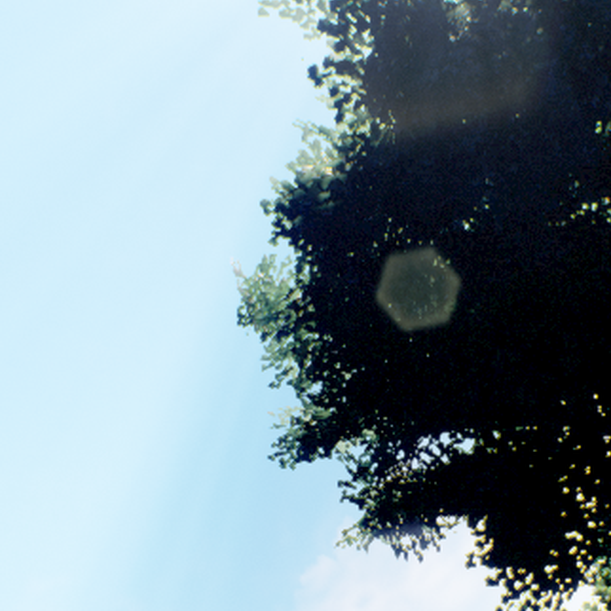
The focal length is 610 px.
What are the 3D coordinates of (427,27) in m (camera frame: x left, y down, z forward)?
(-3.40, -7.12, 17.08)

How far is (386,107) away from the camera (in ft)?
52.4

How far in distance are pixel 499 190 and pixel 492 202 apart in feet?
1.85

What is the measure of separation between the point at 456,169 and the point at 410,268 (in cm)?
441

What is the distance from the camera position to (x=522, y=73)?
1895 centimetres

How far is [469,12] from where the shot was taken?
16.6m

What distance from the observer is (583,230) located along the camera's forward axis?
20.7m

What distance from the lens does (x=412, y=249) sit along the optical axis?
23.5 metres

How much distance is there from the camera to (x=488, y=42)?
18164 millimetres

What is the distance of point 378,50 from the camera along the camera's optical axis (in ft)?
55.8

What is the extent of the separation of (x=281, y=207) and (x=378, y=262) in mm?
4817

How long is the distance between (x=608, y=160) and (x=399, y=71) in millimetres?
8668

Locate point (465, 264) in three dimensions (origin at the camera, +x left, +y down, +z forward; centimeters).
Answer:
(-620, -150, 2290)

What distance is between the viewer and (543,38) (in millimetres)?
18182

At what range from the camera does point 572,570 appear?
2186 centimetres

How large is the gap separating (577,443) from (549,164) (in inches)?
430

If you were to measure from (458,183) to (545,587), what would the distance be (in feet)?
53.4

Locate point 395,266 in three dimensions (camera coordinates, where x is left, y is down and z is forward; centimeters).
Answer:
(-342, -132, 2234)
